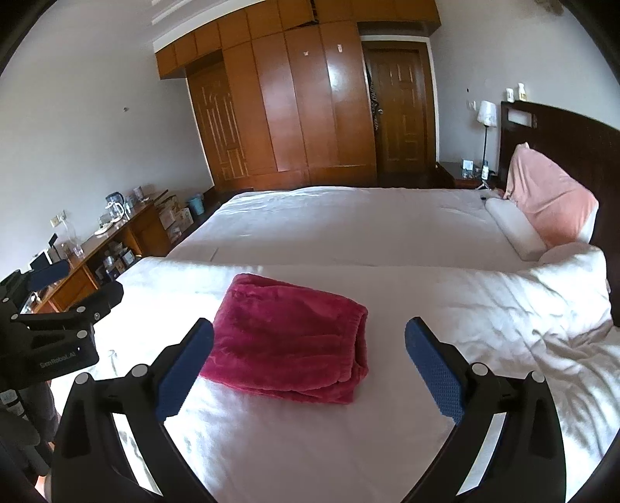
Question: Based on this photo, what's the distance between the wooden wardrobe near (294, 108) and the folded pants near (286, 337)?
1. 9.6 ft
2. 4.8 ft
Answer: 1.

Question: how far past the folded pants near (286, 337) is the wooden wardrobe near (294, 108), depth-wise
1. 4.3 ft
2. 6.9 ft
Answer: 2.

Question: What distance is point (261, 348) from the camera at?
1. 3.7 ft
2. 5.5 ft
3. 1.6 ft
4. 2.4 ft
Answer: 3.

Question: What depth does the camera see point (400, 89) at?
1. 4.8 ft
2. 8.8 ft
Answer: 2.

